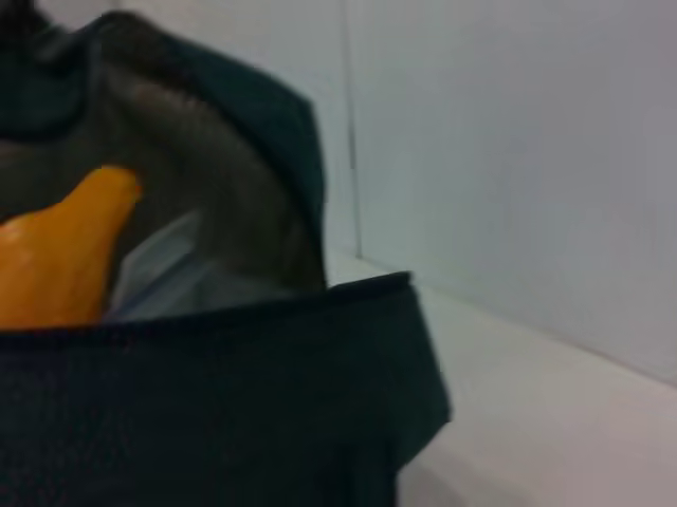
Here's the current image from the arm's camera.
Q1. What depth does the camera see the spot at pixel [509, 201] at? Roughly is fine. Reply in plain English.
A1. I'd say 51 cm.

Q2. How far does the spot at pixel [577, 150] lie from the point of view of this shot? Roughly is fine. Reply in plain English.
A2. The depth is 45 cm.

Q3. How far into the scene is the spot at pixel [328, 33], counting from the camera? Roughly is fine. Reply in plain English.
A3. 61 cm from the camera.

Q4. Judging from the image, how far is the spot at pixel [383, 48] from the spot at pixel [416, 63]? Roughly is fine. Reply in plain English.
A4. About 4 cm.

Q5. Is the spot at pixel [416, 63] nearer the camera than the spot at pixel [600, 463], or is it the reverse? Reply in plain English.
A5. The spot at pixel [600, 463] is nearer the lens.

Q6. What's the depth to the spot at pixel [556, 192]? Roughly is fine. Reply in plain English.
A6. The camera is 47 cm from the spot at pixel [556, 192].

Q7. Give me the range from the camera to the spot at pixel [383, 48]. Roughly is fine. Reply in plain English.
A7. Maybe 56 cm.

